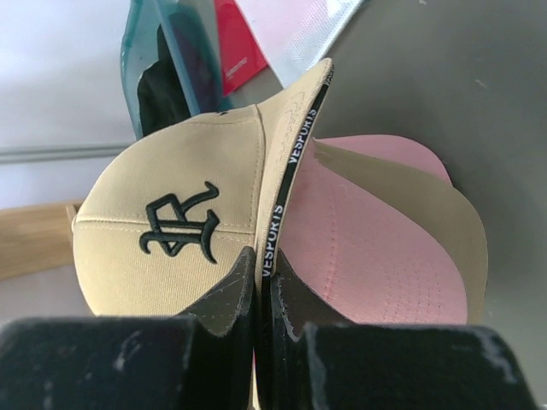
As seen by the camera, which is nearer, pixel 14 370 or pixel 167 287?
pixel 14 370

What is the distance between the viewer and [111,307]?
180 millimetres

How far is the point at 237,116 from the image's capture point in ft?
0.629

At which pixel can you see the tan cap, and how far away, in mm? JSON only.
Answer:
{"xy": [171, 213], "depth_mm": 172}

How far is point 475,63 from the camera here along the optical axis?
0.816 ft

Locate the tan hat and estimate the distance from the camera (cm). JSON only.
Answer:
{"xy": [162, 196], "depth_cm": 17.5}

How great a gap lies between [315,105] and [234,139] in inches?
3.17

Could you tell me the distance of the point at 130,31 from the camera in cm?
61.6

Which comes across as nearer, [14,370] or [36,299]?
[14,370]

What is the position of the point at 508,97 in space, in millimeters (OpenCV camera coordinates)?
(168, -79, 236)

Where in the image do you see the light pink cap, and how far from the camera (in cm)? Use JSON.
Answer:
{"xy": [367, 256], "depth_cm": 18.2}

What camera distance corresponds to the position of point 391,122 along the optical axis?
311mm

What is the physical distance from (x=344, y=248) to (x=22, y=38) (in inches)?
27.08

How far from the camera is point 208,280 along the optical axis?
0.544 ft

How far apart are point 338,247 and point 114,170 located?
0.133m

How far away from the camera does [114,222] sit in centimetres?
17.5

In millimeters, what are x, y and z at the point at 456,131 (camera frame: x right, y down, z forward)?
(147, -61, 267)

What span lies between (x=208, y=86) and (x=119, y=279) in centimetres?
40.7

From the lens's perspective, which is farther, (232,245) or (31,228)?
(31,228)

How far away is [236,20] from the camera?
46.6 cm
